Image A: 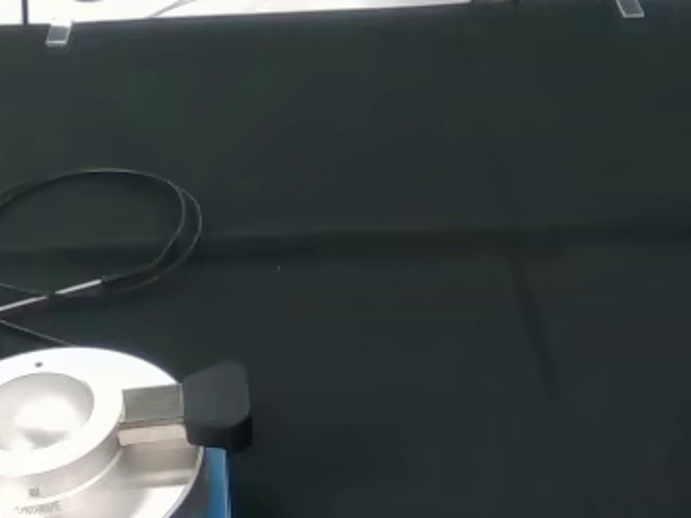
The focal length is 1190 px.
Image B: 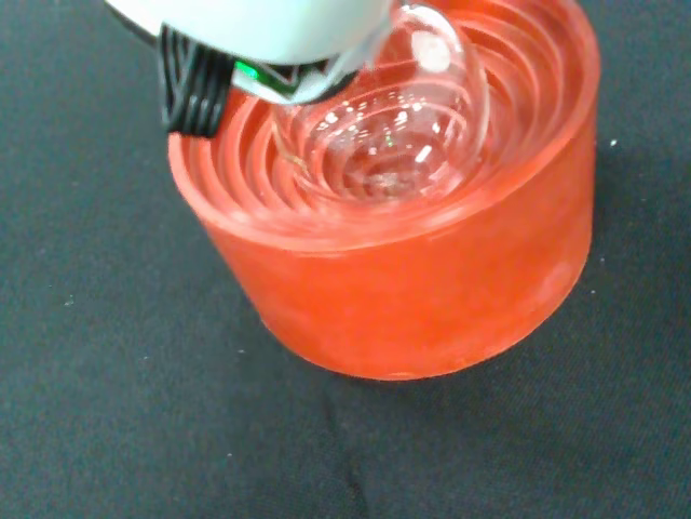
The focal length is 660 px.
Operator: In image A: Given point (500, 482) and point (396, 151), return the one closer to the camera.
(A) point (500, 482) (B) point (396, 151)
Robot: (A)
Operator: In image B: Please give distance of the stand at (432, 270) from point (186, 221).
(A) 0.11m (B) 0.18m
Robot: (A)
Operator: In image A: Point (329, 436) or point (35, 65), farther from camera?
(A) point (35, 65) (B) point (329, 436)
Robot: (A)
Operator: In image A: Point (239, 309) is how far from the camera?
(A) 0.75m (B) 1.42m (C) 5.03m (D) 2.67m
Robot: (A)
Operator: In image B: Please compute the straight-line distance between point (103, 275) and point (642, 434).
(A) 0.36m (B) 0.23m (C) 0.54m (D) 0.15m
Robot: (D)
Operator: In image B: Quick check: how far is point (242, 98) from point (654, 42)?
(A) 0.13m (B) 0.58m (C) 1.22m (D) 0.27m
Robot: (A)
